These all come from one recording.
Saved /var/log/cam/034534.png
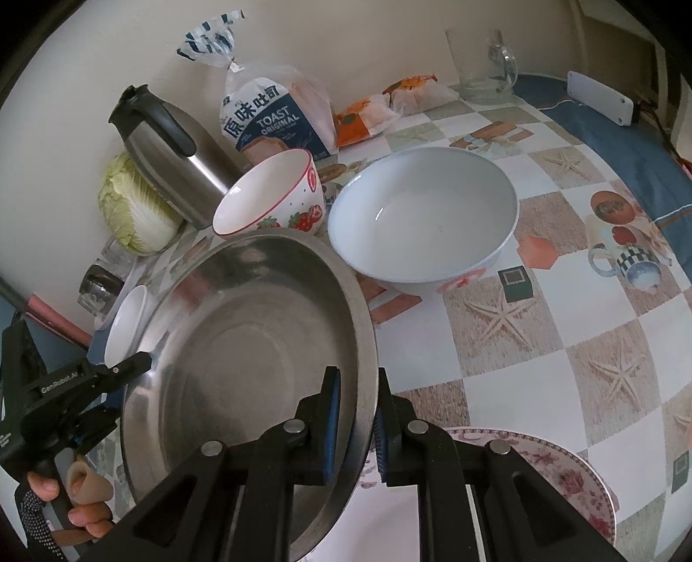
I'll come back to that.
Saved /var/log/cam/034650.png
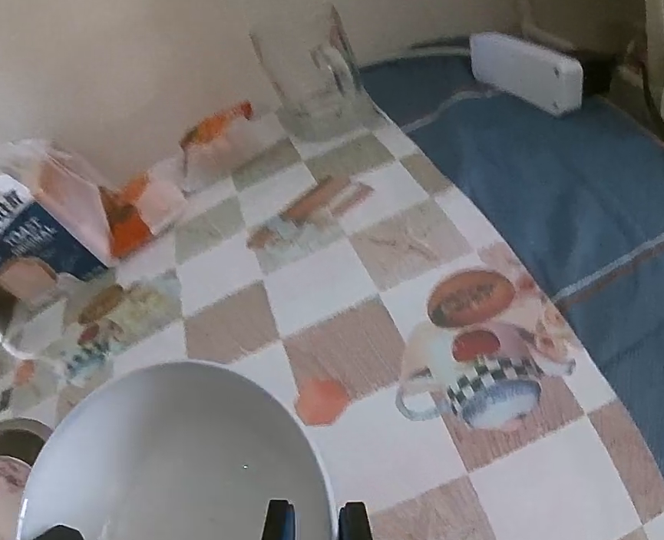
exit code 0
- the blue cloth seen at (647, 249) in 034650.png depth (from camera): 250 mm
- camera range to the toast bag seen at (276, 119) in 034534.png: 283 mm
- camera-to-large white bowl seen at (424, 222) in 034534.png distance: 176 mm
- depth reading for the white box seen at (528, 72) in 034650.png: 372 mm
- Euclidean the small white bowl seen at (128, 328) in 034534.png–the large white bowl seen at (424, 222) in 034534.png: 380 mm
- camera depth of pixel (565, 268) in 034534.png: 136 mm
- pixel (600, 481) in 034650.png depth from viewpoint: 175 mm
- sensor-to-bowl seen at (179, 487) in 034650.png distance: 146 mm
